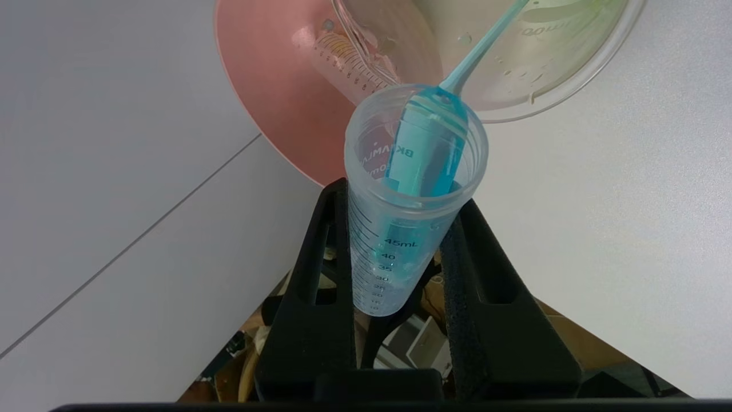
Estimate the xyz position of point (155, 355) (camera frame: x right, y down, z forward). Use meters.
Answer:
(-0.271, 0.199, 0.479)

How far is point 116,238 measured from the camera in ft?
1.085

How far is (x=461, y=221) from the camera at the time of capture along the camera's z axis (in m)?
0.105

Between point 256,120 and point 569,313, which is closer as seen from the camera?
point 256,120

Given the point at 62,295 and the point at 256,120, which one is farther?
the point at 62,295

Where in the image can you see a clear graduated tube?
(349, 63)

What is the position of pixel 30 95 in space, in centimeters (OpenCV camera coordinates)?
(-19.6, -6.4, 21.6)

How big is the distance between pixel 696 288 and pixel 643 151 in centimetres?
11.2

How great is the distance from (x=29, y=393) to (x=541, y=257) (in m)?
0.475

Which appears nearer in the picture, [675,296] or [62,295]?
[675,296]

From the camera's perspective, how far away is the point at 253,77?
0.841ft

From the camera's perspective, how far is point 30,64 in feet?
0.683

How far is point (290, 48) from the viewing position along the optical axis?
25.9 centimetres

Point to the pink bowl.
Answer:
[274,91]

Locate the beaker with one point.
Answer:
(571, 80)

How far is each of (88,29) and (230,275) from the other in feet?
1.298

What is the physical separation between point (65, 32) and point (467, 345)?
27.1 centimetres

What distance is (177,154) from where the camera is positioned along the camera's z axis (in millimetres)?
340

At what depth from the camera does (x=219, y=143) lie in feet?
1.250

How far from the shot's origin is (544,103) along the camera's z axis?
0.217 metres
